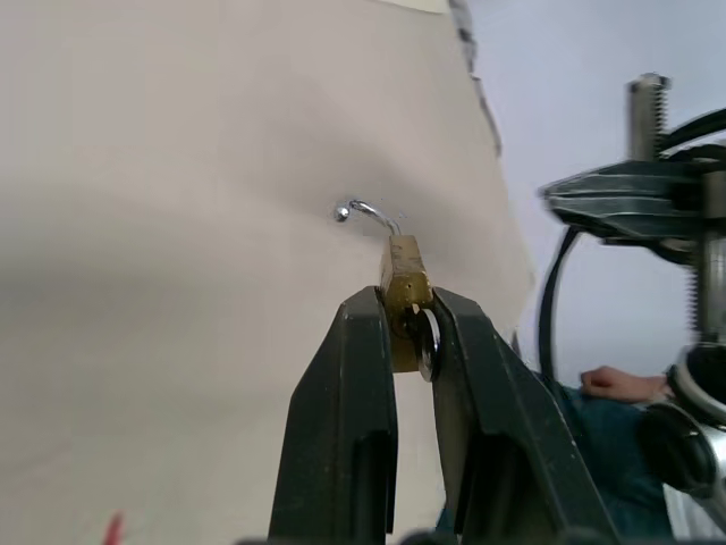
### Say whether the point at (x=162, y=265) is located less than 22 cm from the camera that shot this. True or false?
true

### Say whether the point at (x=355, y=359) is located less than 3.1 cm from the camera that shot this. True or false?
false

### Say whether the brass padlock at (x=405, y=298) is located less than 20 cm from the camera that shot this. True or false?
true

### Say whether the point at (x=411, y=344) is located less than 5.8 cm from the camera that shot this. True or false?
false

### Say whether the point at (x=294, y=234) is located less than 10 cm from the camera that shot this. True or false?
false

### Say whether the point at (x=118, y=248) is located less than 32 cm from the camera that shot this. True or false?
true

### what is distance of the point at (x=348, y=172) to the camera
Answer in centimeters.
28.4

### What's the depth to the point at (x=699, y=413)? Answer in centimeters.
27.7

